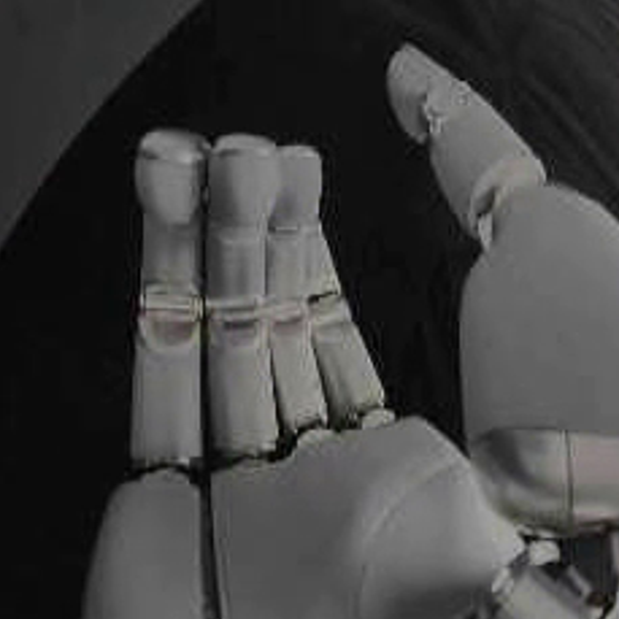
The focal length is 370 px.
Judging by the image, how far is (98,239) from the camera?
0.286 metres

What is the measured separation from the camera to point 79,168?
275mm

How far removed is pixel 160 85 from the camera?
304mm

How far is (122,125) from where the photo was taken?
0.943ft

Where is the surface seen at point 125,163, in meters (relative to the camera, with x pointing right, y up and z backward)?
(-0.164, 0.092, -0.290)

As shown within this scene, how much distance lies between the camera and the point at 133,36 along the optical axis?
0.259 metres

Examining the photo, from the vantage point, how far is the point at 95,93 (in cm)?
26.3

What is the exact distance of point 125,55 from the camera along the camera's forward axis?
0.267 metres

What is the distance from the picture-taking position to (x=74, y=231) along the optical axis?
276 mm

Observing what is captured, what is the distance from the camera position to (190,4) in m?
0.298
